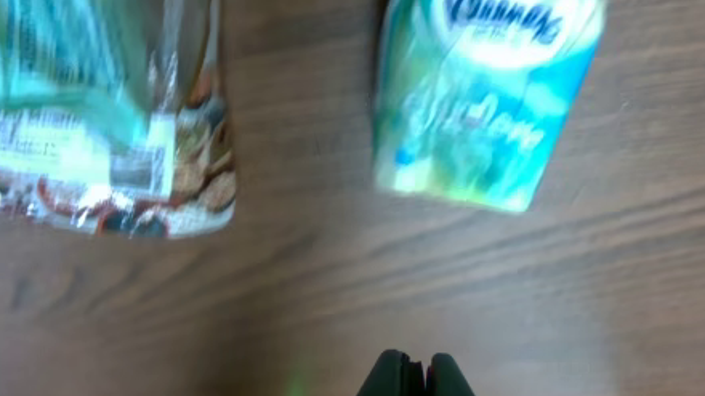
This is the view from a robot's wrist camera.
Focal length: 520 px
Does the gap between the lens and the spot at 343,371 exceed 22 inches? No
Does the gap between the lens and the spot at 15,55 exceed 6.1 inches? No
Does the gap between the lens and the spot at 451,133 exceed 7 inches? No
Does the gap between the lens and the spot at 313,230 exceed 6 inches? Yes
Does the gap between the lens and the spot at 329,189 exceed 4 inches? Yes
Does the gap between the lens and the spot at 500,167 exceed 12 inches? No
